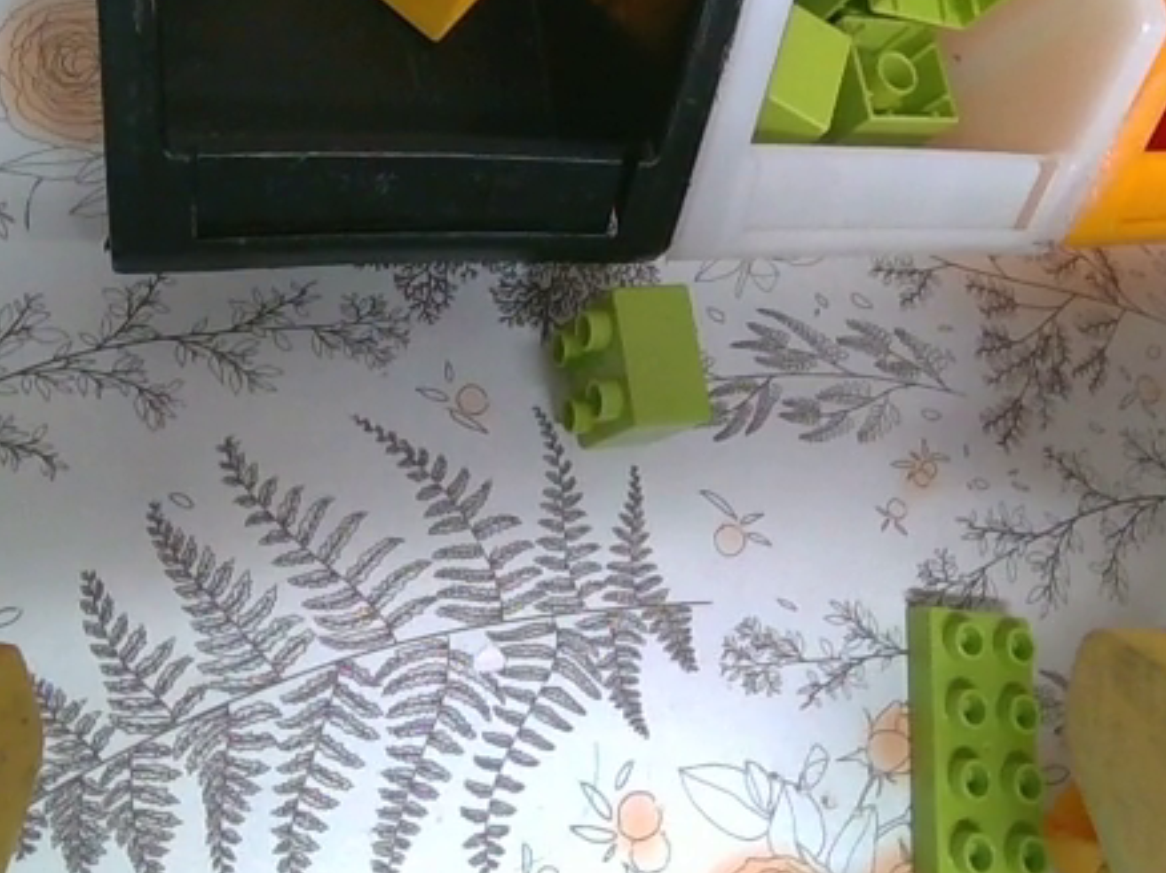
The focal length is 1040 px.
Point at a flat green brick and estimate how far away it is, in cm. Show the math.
Location: (975, 743)
Opposite edges: (911, 747), (1037, 744)
Size in pixels = √((1037 − 911)² + (747 − 744)²) = 126 px
Physical size ≈ 3.3 cm
Depth = focal length × physical size ÷ size in pixels = 1040 × 3.3 ÷ 126 = 27.2 cm
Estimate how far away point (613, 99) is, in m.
0.245
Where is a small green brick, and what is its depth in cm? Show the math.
Location: (629, 363)
Opposite edges: (614, 288), (641, 435)
Size in pixels = √((641 − 614)² + (435 − 288)²) = 149 px
Physical size ≈ 3.3 cm
Depth = focal length × physical size ÷ size in pixels = 1040 × 3.3 ÷ 149 = 23.0 cm
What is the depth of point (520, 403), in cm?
24.8
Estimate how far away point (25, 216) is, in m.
0.221
